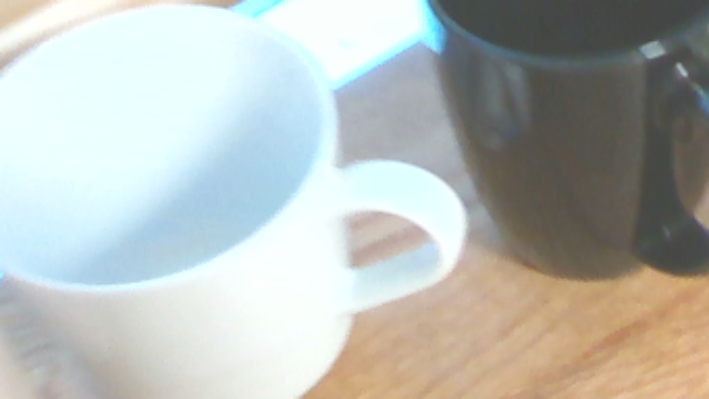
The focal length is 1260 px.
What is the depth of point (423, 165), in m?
0.412
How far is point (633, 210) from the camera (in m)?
0.340
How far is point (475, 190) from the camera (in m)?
0.401
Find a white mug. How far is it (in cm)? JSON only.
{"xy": [150, 181], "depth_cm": 38.1}
